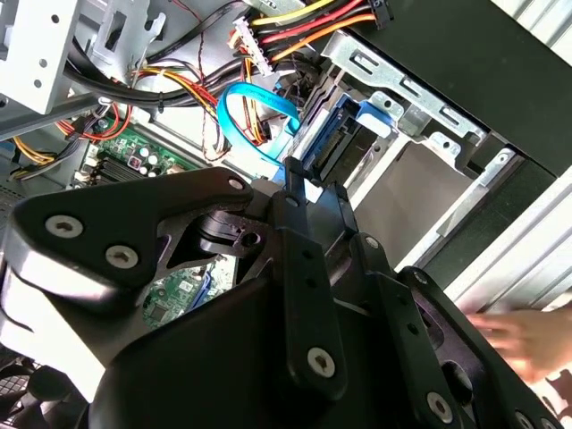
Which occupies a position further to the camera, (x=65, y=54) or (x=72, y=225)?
(x=65, y=54)

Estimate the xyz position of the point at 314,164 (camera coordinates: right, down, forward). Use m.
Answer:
(0.015, -0.025, 0.185)

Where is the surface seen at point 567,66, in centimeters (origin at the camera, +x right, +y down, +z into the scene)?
(11.4, -5.9, 14.1)

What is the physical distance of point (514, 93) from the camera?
0.146 meters

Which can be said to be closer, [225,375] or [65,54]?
[225,375]

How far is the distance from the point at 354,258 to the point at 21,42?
16.8cm

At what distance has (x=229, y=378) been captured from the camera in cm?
6.1

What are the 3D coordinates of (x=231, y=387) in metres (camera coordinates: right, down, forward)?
(-0.009, 0.030, 0.060)

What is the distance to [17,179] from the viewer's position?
32.6cm

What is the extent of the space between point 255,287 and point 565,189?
39.2 cm

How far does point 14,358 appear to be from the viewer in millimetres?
330

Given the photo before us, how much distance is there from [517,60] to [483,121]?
0.084 feet

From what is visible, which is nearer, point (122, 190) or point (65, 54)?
point (122, 190)

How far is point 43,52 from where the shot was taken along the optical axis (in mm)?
154

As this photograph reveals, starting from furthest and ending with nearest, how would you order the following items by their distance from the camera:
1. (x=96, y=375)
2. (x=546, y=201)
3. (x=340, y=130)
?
(x=546, y=201) > (x=340, y=130) > (x=96, y=375)

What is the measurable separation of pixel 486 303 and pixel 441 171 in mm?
266

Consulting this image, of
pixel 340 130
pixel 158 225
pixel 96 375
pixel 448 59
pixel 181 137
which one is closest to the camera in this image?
pixel 96 375

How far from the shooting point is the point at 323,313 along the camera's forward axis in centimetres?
7.6

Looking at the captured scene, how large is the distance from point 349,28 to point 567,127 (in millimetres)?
104

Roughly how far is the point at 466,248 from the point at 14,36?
0.230 metres

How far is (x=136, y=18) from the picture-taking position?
0.784 feet

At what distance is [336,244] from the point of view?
0.429 feet

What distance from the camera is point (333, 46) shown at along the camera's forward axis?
145 mm
